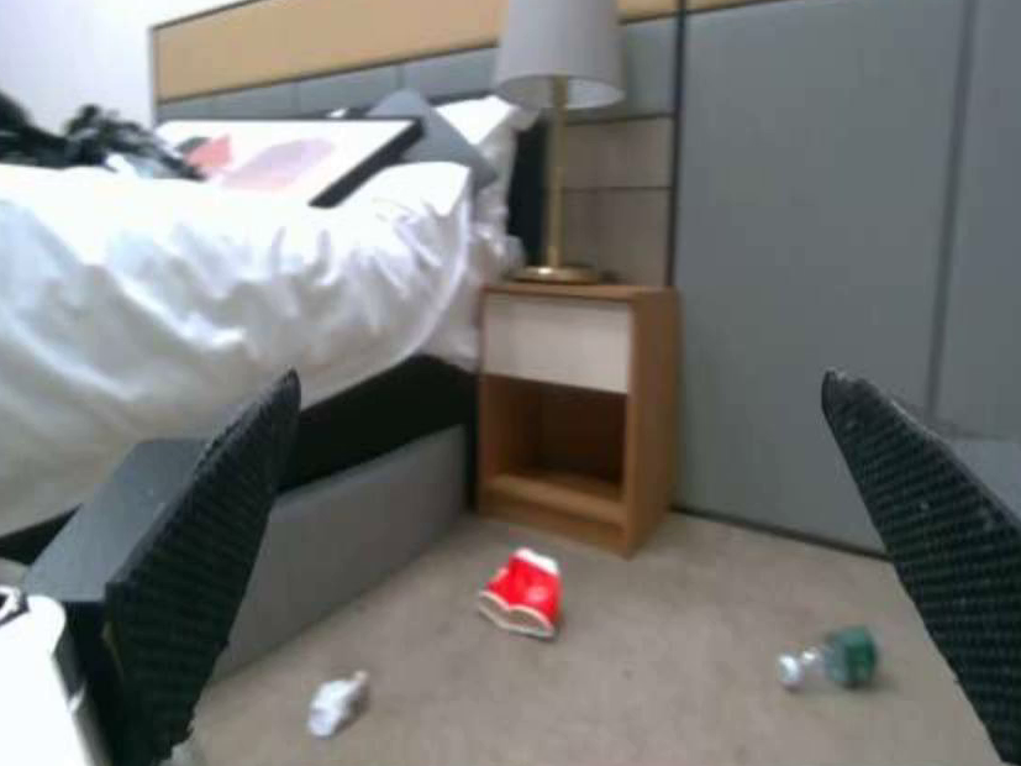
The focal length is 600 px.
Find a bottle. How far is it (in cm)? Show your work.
Location: (843, 660)
Endpoints: (778, 661), (876, 656)
Apparent size = √((876 - 778)² + (661 - 656)²) = 98 px
Physical size ≈ 14.5 cm
Depth = focal length · physical size / apparent size = 600 · 14.5 / 98 = 88.8 cm
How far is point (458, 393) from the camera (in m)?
1.429
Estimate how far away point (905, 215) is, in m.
1.170
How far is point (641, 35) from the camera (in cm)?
142.3
